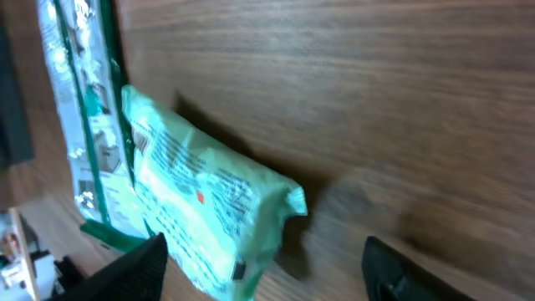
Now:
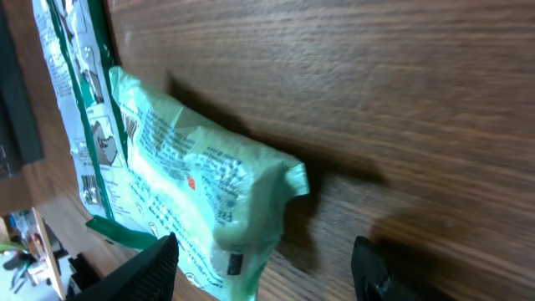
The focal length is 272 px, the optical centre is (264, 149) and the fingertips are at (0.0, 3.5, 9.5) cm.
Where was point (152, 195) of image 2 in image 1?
[160, 206]
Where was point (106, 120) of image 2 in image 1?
[111, 131]
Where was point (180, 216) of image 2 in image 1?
[187, 226]
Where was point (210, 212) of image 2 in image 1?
[218, 225]
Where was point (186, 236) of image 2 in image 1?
[192, 244]
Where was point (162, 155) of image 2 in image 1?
[174, 172]
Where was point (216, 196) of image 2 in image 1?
[224, 211]
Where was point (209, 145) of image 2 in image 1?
[219, 166]
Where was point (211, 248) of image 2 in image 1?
[217, 256]
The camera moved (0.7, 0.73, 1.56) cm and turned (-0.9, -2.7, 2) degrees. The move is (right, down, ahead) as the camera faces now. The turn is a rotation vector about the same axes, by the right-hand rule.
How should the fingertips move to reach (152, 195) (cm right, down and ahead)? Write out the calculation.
In image 1: (160, 206)
Lens distortion: small
Without the rotation = (160, 206) rotated by (0.9, 2.7, -2) degrees = (177, 204)
Shift in x = 177 − 152 = 25 px
Pixels from centre = 177 − 264 = -87 px
Depth = (focal length × move right − pixels from centre × move ahead) ÷ shift = (272 × 0.7 − (-87) × 1.56) ÷ 25 = (190.4 − (-135.72)) ÷ 25 = 326.12 ÷ 25 = 13.0 cm
Right of the camera = (x − centre x) × depth ÷ focal length = (152 − 264) × 13.0 ÷ 272 = -5.4 cm
Down from the camera = (y − centre y) × depth ÷ focal length = (195 − 149) × 13.0 ÷ 272 = 2.2 cm
Offset = (right, down, depth) − fingertips = (-5.4, 2.2, 13.0) − (0.0, 3.5, 9.5) = (-5.4, -1.3, 3.5) cm
Between the fingers? no
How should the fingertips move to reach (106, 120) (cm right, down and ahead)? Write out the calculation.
In image 1: (111, 131)
Lens distortion: small
Without the rotation = (111, 131) rotated by (0.9, 2.7, -2) degrees = (127, 132)
Shift in x = 127 − 106 = 21 px
Pixels from centre = 127 − 264 = -137 px
Depth = (focal length × move right − pixels from centre × move ahead) ÷ shift = (272 × 0.7 − (-137) × 1.56) ÷ 21 = (190.4 − (-213.72)) ÷ 21 = 404.12 ÷ 21 = 19.2 cm
Right of the camera ≈ -11.3 cm
Down from the camera ≈ -2.1 cm
Offset = (right, down, depth) − fingertips = (-11.3, -2.1, 19.2) − (0.0, 3.5, 9.5) = (-11.3, -5.6, 9.7) cm
Between the fingers? no
